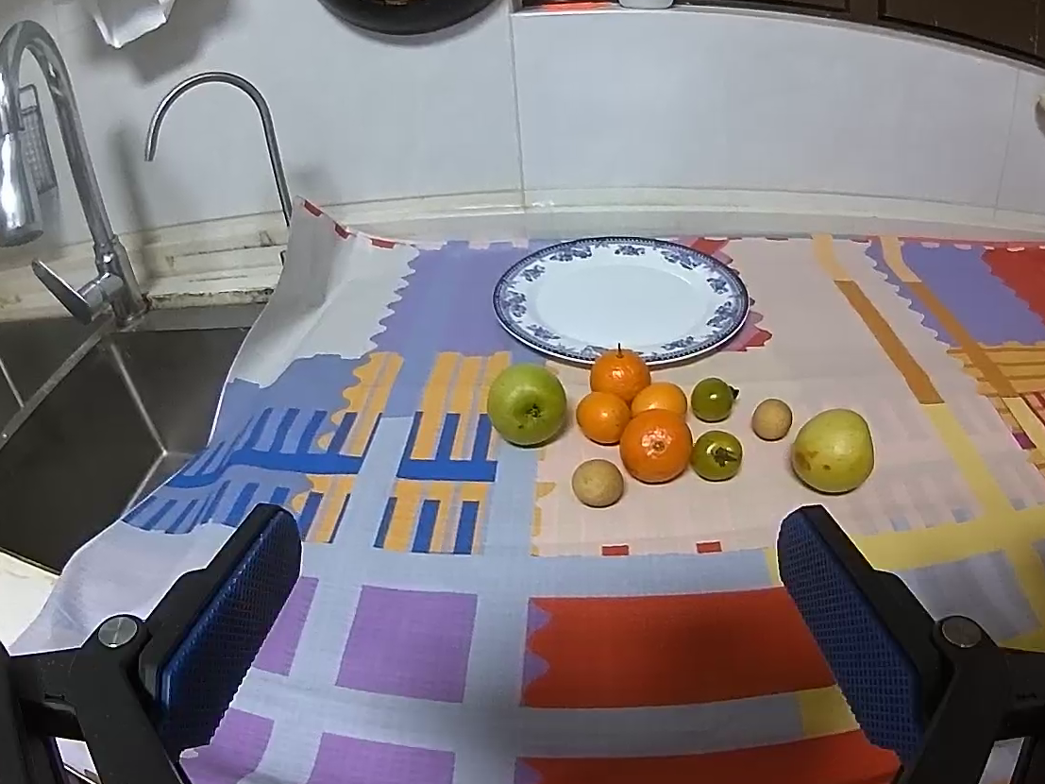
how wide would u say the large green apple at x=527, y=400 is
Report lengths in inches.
1.9 inches
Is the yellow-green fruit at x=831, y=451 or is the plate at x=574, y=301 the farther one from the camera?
the plate
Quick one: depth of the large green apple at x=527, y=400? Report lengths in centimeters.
34.1 centimeters
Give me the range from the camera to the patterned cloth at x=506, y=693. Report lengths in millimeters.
223 millimeters
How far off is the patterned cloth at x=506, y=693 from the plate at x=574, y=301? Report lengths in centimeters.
34.4 centimeters
